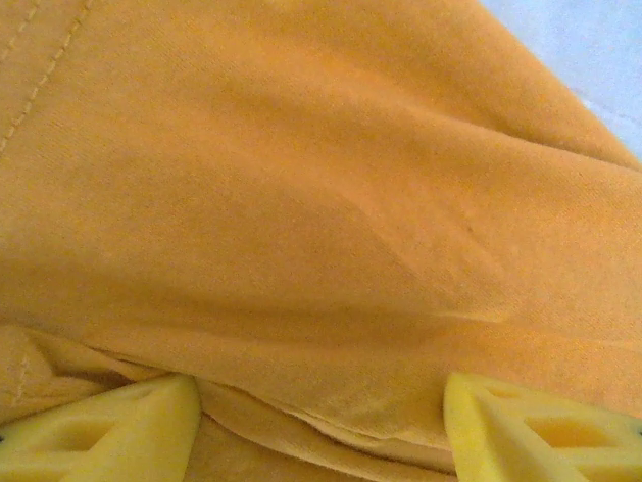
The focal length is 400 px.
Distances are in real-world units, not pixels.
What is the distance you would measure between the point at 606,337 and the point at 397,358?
0.200 ft

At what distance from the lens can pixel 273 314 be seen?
0.303 ft

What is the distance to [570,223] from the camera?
0.103 meters

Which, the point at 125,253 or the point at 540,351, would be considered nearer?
the point at 125,253

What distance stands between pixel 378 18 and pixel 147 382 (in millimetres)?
94

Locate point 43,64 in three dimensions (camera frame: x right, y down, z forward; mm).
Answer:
(-57, -36, 81)

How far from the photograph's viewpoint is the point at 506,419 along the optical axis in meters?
0.073

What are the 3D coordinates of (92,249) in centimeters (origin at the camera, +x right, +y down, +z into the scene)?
(-4.8, 0.2, 8.2)

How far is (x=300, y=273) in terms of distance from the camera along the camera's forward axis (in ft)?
0.294

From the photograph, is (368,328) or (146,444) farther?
(368,328)

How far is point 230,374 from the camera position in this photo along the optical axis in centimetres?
8.9

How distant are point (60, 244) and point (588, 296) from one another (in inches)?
5.01

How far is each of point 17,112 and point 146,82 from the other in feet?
0.085

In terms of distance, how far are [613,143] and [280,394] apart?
0.348 feet

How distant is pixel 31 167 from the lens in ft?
0.262

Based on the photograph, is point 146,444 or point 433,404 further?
point 433,404

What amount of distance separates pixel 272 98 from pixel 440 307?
63mm

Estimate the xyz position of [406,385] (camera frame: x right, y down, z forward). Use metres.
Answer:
(0.021, 0.035, 0.097)

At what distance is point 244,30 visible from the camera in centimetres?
8.7

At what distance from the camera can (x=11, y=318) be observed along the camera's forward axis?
0.082m

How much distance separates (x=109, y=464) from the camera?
0.195 feet
